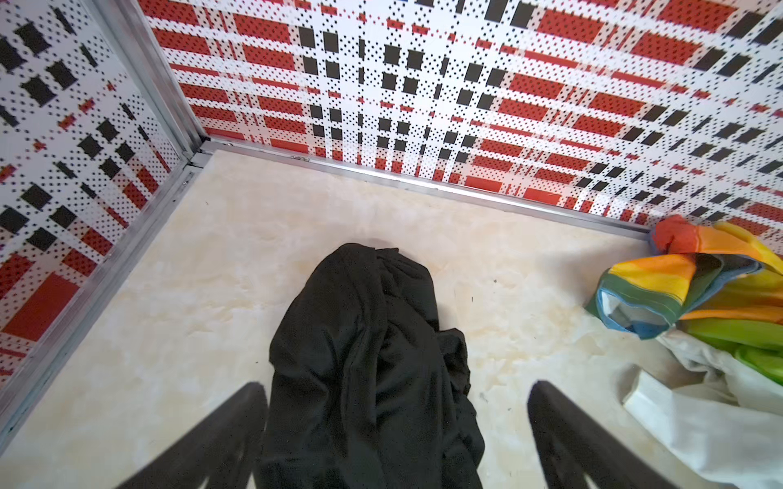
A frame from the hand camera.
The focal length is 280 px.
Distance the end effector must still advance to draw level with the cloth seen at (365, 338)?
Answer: Roughly 12.8 cm
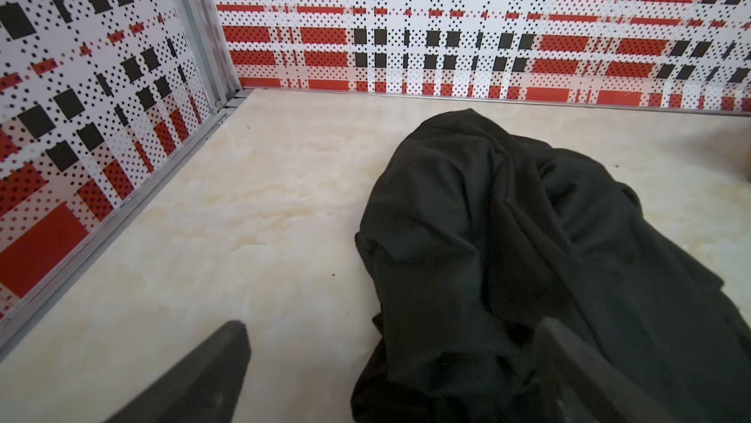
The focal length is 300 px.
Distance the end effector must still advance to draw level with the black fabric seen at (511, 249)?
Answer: Roughly 5.3 cm
